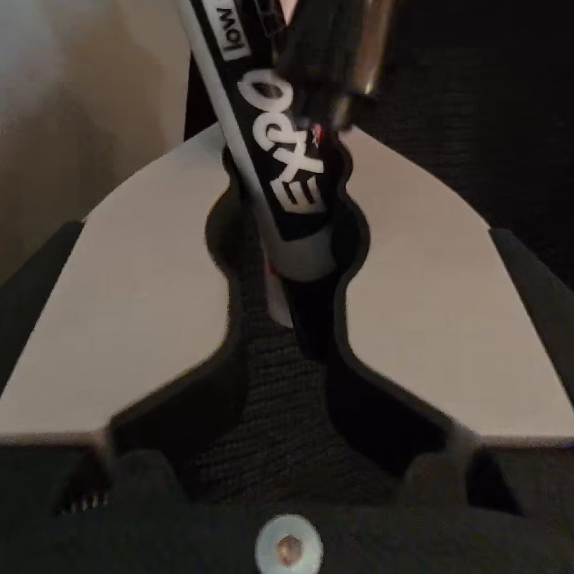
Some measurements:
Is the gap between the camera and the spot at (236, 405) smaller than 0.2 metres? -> yes
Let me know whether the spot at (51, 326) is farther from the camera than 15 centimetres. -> no
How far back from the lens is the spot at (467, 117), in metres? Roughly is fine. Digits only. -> 0.24
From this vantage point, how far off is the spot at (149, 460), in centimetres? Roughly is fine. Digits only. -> 7
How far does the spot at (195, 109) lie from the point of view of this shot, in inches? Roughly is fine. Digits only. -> 10
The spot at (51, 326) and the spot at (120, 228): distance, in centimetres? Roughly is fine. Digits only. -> 2
